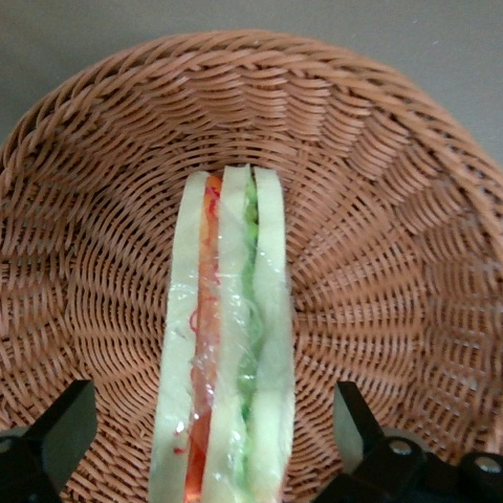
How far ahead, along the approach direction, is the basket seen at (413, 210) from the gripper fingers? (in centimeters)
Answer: Along the gripper's pointing direction, the basket seen at (413, 210) lies ahead of the fingertips by 5.3 centimeters.
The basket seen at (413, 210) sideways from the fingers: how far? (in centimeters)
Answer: The left/right displacement of the basket seen at (413, 210) relative to the tool tip is 9.6 centimeters to the right.
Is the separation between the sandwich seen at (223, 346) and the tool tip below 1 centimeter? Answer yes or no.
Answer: No
